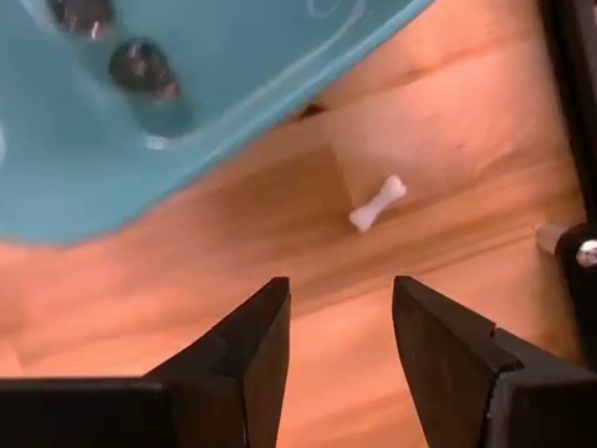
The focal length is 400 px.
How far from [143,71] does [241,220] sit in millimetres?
69

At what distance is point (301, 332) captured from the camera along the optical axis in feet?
0.58

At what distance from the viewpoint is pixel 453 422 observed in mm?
70

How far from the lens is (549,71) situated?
0.487ft

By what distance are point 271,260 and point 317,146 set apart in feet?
0.17

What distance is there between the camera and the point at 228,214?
0.555ft

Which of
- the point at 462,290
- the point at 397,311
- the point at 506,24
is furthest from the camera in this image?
the point at 462,290

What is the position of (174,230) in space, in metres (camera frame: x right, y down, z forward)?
(-0.052, 0.003, 0.172)

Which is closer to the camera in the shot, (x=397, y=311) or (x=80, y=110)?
(x=397, y=311)

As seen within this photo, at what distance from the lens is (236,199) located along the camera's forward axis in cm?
16.8

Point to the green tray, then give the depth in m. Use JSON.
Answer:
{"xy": [190, 87], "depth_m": 0.157}

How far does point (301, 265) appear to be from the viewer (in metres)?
0.17

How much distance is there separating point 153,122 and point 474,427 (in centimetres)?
14.9

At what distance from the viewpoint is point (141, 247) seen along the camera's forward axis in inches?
6.88

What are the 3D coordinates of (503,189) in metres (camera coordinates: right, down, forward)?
(0.082, -0.014, 0.159)

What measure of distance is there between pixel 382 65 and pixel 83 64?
0.380 feet

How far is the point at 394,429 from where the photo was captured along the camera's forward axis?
18.6cm
